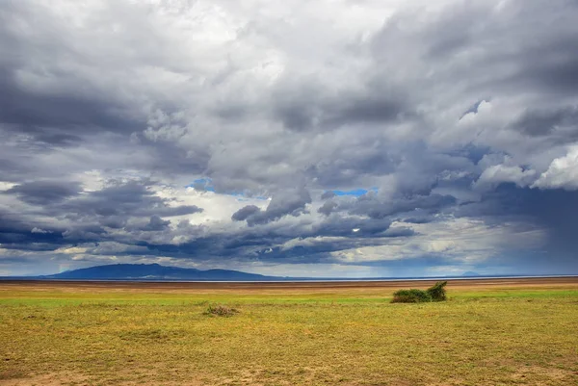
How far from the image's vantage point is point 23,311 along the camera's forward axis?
43.9 meters

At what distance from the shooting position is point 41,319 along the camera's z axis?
37.3m

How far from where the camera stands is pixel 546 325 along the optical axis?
30844 mm

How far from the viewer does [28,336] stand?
28469mm

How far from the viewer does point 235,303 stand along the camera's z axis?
189 feet

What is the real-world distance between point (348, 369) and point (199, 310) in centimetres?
3139

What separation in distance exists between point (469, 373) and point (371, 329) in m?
13.4

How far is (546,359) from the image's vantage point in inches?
788

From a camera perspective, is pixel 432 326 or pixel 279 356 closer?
pixel 279 356

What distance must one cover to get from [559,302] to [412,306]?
16.7 metres

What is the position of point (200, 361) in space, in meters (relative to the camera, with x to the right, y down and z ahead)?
(-4.25, 8.13, 20.89)

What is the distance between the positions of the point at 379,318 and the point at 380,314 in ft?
11.1

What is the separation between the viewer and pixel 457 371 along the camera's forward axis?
1809cm

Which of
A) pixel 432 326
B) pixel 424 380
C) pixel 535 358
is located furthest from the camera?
pixel 432 326

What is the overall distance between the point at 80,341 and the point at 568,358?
1054 inches

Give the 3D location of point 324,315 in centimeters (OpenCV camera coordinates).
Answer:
(333, 1160, 4106)

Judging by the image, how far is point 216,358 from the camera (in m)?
21.5

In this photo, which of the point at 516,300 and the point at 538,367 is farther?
the point at 516,300

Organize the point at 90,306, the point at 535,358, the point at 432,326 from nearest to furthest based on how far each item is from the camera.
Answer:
the point at 535,358
the point at 432,326
the point at 90,306

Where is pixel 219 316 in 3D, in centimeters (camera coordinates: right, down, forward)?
(-656, 1159, 4072)

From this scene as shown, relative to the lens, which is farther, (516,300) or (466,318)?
(516,300)

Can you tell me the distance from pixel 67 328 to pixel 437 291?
151 ft

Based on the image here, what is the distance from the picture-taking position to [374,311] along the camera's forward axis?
144 feet
